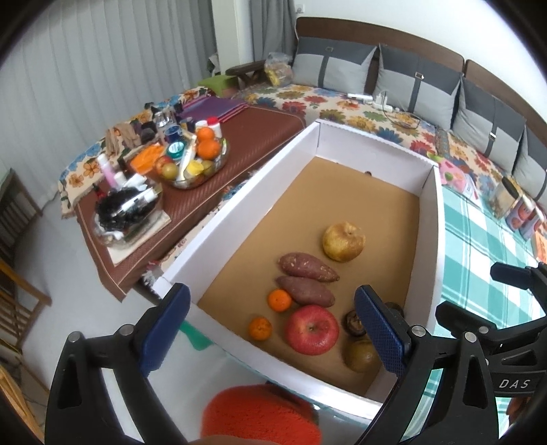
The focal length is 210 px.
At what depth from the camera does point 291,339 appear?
222 millimetres

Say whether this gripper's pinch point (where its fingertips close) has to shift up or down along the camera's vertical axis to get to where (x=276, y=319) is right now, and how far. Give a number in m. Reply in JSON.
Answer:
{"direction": "down", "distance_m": 0.097}

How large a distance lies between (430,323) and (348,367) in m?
0.12

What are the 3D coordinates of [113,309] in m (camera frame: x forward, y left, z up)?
(1.071, 1.082, -0.571)

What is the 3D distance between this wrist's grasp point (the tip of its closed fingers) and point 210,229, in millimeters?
158

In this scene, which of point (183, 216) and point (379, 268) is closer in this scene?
point (379, 268)

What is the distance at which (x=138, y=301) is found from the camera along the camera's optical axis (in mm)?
1120

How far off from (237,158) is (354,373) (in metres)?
0.65

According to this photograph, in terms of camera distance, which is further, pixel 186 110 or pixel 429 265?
pixel 186 110

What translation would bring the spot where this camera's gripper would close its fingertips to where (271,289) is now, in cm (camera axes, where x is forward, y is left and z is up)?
(17.8, -0.2, -6.0)

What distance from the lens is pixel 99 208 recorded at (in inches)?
15.86

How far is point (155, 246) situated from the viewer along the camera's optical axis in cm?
47.9

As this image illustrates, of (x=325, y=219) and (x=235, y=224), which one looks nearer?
(x=235, y=224)

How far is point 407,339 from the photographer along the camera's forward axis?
6.2 centimetres

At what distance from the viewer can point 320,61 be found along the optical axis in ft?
3.46

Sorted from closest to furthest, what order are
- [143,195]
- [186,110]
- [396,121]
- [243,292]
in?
[243,292], [143,195], [396,121], [186,110]

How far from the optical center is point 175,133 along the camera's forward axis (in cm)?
62.9

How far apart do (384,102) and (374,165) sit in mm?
848

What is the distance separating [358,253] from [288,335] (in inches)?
6.47

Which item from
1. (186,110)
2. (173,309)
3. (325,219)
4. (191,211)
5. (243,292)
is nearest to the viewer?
(173,309)

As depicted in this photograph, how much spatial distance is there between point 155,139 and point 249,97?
0.60m

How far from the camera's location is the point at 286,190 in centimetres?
43.8

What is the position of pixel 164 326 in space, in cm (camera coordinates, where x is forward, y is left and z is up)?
(7.5, 4.6, -4.3)

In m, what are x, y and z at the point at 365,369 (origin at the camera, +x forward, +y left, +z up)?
(0.203, -0.120, -0.182)

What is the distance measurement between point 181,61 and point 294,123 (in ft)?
7.87

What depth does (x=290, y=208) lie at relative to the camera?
0.41 m

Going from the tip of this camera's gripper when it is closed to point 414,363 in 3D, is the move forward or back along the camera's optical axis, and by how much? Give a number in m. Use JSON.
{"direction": "back", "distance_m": 0.082}
